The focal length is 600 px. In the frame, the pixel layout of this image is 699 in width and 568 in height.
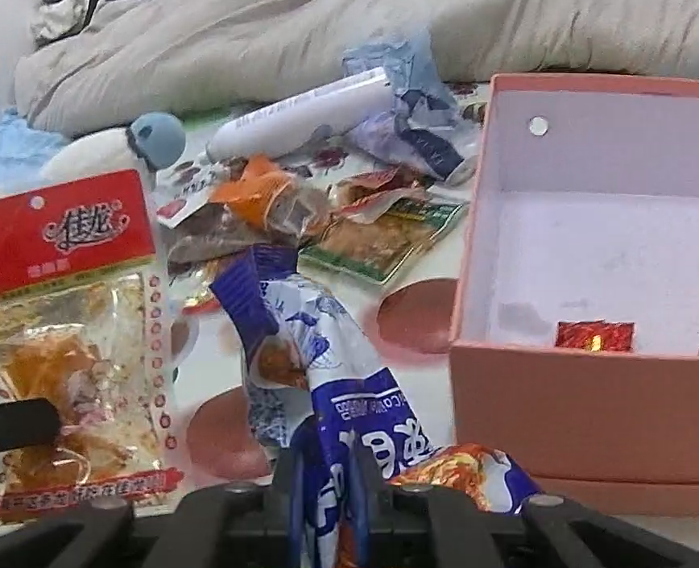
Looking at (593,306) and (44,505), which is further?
(593,306)

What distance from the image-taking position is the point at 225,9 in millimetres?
828

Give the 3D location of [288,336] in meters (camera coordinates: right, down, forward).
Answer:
(-0.016, 0.014, 0.158)

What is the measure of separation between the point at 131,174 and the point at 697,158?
1.555ft

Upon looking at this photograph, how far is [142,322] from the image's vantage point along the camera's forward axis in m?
0.253

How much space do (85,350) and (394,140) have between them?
425 millimetres

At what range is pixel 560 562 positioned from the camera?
0.069 m

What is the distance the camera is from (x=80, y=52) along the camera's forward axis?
3.348 ft

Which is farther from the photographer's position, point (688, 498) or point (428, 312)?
point (428, 312)

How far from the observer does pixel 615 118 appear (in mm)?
478

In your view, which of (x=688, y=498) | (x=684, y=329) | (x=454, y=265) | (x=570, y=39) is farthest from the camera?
(x=570, y=39)

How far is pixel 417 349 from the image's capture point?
41.6 centimetres

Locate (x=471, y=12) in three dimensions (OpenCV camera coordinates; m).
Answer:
(0.164, -0.362, 0.728)

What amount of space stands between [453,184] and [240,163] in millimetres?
213

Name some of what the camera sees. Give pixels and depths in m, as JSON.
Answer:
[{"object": "white tube", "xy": [304, 118], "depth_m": 0.642}, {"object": "grey duvet", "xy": [392, 22], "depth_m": 0.739}, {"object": "pink open box", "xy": [690, 408], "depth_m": 0.220}]

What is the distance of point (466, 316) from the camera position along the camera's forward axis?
0.274 metres

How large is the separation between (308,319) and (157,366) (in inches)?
4.61

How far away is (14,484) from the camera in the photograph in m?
0.210
